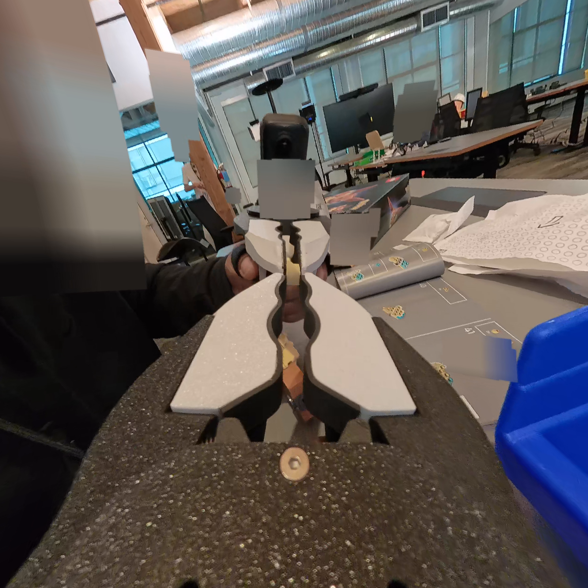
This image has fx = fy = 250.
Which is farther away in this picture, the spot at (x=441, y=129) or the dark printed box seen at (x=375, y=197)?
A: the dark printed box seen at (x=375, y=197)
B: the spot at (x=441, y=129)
B
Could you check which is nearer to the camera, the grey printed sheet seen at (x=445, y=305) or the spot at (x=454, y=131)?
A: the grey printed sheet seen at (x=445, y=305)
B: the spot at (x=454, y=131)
A
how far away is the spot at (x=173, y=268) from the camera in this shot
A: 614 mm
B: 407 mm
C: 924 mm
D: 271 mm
B
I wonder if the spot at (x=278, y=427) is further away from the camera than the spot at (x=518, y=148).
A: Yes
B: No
B
